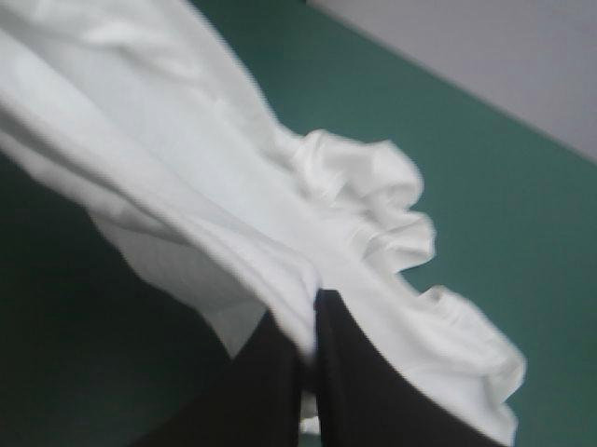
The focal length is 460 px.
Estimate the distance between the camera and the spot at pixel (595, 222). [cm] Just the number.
55.5
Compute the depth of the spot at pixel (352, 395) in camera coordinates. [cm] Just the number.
7.2
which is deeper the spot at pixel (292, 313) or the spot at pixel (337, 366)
spot at pixel (292, 313)
